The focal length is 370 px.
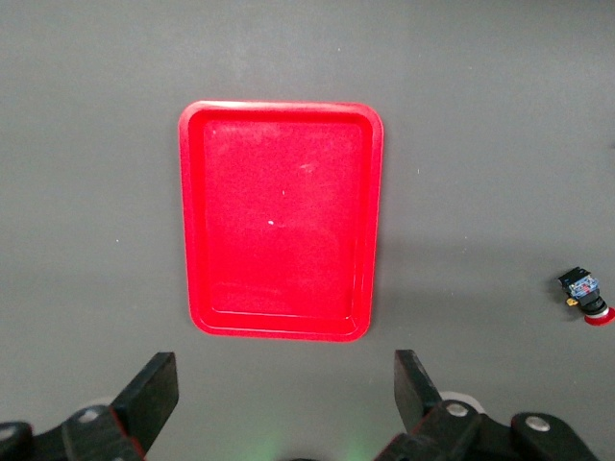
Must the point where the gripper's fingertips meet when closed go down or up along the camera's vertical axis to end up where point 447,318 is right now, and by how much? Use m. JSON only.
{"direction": "down", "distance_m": 0.063}

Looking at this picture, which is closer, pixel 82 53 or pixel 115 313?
pixel 82 53

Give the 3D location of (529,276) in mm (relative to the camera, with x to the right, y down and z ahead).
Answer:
(316, 60, 533)

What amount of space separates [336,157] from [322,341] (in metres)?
0.265

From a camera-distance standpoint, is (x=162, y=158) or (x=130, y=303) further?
(x=130, y=303)

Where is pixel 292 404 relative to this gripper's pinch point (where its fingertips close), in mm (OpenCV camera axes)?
(-19, 219, 448)

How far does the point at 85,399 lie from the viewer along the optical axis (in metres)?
0.635

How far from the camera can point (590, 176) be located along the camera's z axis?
49.2 cm

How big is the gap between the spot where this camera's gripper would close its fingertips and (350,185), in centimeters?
37.7

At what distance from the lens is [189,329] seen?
58.8 centimetres

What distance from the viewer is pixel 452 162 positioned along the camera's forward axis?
0.499 m

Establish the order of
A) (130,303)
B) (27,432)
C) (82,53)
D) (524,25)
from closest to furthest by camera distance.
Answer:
(27,432) < (524,25) < (82,53) < (130,303)

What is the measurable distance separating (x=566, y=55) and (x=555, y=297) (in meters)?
0.327

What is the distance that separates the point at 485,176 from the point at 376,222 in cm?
16.0

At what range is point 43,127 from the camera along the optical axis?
1.699 feet

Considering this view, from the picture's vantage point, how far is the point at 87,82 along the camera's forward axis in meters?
0.499

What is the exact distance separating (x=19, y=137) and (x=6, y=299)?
0.262m

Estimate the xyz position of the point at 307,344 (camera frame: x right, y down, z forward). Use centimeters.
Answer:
(-0.4, 17.1, 58.2)

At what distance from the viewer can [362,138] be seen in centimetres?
49.5

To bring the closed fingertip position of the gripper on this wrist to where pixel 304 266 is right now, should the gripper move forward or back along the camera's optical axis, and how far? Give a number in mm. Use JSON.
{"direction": "forward", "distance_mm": 382}

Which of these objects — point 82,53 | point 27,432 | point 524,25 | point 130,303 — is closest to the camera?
point 27,432

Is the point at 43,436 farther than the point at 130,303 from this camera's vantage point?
No

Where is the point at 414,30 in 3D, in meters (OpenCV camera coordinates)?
(0.130, -0.255, 0.460)

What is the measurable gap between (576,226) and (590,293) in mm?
94

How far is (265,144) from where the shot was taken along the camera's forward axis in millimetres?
506

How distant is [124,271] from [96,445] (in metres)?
0.534

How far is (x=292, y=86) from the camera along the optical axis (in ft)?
1.595
